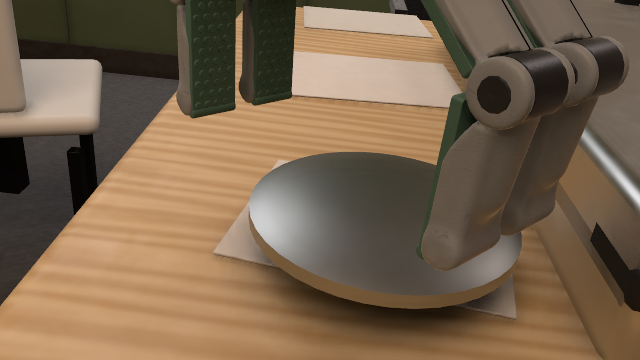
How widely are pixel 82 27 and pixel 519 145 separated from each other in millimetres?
3250

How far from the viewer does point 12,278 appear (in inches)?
62.94

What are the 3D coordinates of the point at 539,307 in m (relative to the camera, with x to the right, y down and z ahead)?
(0.155, 0.090, 0.419)

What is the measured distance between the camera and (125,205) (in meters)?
0.489

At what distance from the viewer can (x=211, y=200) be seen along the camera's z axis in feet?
1.669

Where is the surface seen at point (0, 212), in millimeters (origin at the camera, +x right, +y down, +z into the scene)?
(-1008, 103, 1873)

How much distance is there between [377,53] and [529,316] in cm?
64.2

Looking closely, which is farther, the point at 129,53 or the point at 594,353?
the point at 129,53

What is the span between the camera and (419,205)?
0.431 meters

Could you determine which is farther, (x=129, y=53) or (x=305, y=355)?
(x=129, y=53)

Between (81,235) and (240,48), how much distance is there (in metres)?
0.543

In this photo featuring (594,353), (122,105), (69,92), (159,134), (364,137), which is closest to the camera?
(594,353)

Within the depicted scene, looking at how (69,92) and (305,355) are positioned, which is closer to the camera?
(305,355)

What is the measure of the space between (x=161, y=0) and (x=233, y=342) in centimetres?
286.4

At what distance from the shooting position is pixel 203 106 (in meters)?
0.233

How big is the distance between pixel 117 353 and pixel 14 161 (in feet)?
4.459

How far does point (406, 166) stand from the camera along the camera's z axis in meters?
0.495

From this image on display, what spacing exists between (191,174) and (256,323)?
20.9 cm

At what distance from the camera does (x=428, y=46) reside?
1045mm

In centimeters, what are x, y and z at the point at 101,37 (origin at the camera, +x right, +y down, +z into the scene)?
(-112.3, -73.2, 305.0)

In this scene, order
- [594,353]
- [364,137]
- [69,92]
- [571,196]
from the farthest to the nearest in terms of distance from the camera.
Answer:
[69,92] → [364,137] → [571,196] → [594,353]

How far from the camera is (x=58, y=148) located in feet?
7.544

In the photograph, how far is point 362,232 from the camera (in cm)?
39.5
